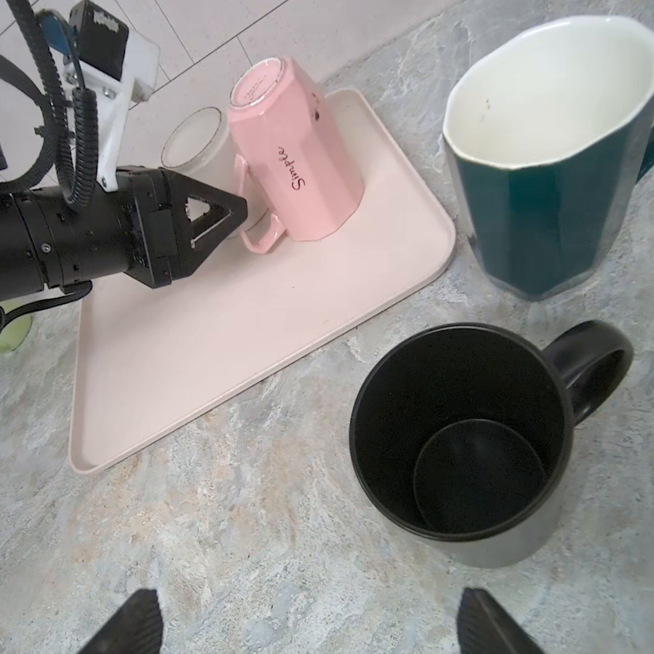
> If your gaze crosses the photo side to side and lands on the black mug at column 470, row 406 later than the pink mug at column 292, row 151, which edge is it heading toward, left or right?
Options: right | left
right
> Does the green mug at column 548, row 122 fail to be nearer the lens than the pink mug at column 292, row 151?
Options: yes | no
no
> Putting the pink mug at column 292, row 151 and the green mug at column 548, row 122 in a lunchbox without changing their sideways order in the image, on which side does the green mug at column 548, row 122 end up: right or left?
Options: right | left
right
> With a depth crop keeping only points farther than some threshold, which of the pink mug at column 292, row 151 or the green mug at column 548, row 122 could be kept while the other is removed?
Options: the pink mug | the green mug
the pink mug
